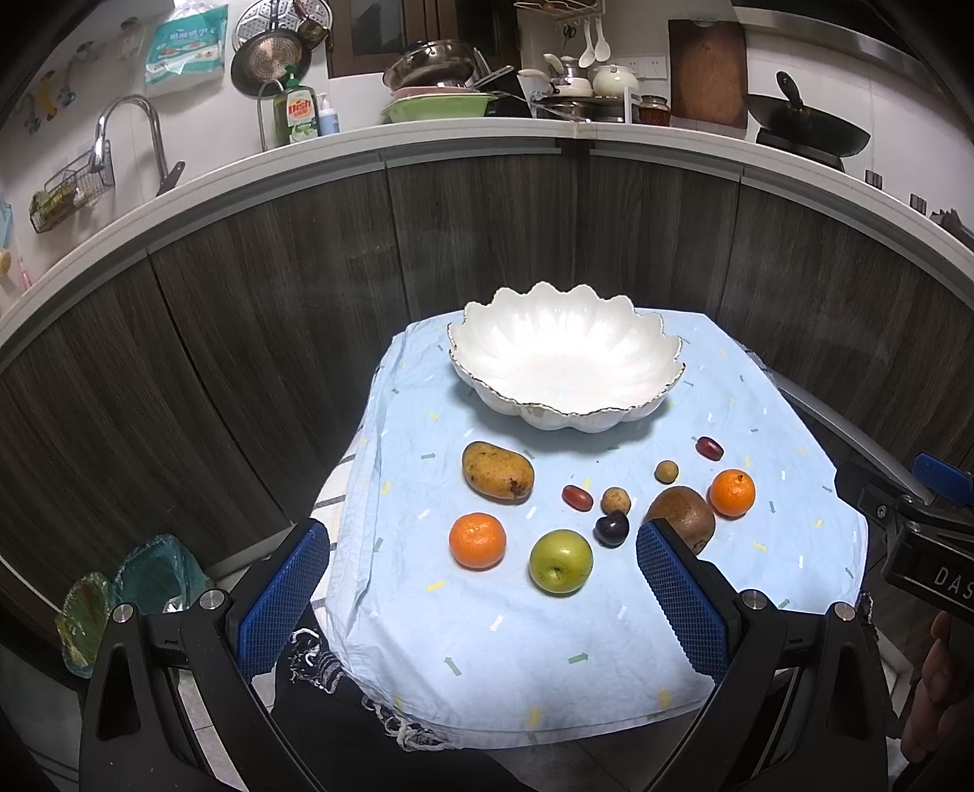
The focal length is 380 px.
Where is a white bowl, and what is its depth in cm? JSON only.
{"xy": [546, 356], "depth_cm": 50.2}
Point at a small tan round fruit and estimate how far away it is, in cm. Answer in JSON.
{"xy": [613, 499], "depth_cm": 30.2}
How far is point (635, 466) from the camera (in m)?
0.351
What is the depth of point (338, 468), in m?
0.375
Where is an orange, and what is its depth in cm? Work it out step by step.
Position in the image: (478, 540)
Endpoints: (448, 541), (505, 541)
Size in pixels = 505 − 448 = 57 px
Physical size ≈ 4.3 cm
Depth = focal length × physical size ÷ size in pixels = 380 × 4.3 ÷ 57 = 28.7 cm
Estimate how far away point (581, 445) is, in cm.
38.0
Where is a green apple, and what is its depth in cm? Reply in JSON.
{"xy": [559, 565], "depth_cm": 24.2}
